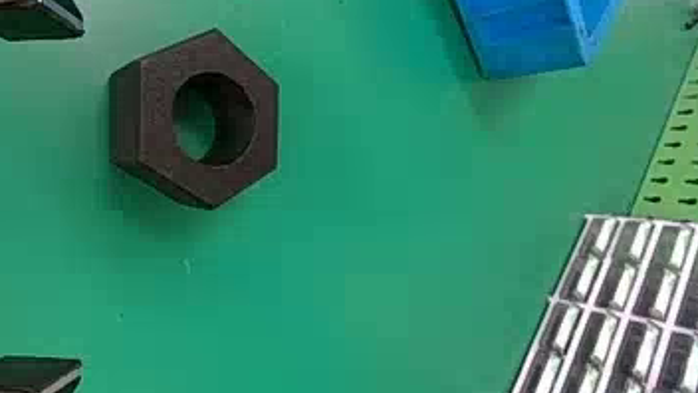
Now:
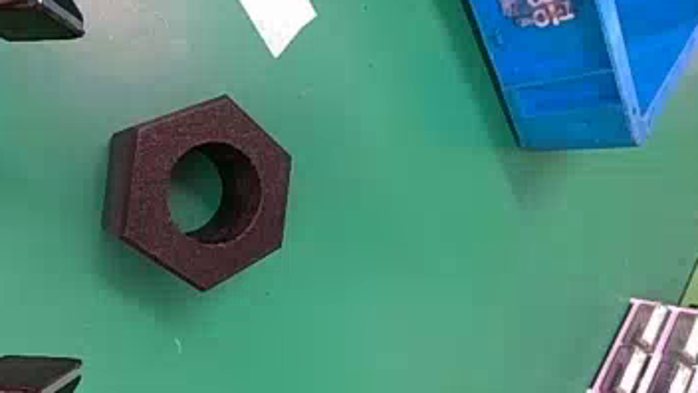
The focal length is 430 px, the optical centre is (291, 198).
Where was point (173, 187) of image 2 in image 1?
[174, 118]
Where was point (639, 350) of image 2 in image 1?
[593, 257]
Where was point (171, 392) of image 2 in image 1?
[186, 310]
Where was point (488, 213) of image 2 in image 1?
[457, 139]
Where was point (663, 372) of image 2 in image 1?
[612, 273]
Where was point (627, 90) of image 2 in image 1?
[575, 12]
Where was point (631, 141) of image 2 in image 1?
[581, 61]
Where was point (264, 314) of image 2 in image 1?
[262, 237]
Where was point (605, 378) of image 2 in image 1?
[565, 285]
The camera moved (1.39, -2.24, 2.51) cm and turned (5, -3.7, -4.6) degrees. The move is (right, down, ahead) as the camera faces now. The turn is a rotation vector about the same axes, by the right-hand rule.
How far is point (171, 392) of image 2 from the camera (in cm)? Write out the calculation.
Same point in image 1: (186, 310)
Lens distortion: small
Without the rotation = (186, 310) rotated by (-5, 3.7, 4.6) degrees = (202, 341)
Shift in y = 341 - 392 = -51 px
Pixels from centre = 341 - 198 = 143 px
Depth = (focal length × move down - pixels from centre × move ahead) / shift = (430 × (-2.24) - 143 × 2.51) / (-51) = (-963.2 - 358.93) / (-51) = -1322.13 / (-51) = 25.9 cm
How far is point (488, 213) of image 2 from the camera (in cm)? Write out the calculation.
Same point in image 1: (457, 139)
Lens distortion: small
Without the rotation = (457, 139) rotated by (-5, 3.7, 4.6) degrees = (491, 191)
Shift in y = 191 - 213 = -22 px
Pixels from centre = 191 - 198 = -7 px
Depth = (focal length × move down - pixels from centre × move ahead) / shift = (430 × (-2.24) - (-7) × 2.51) / (-22) = (-963.2 - (-17.57)) / (-22) = -945.63 / (-22) = 43.0 cm
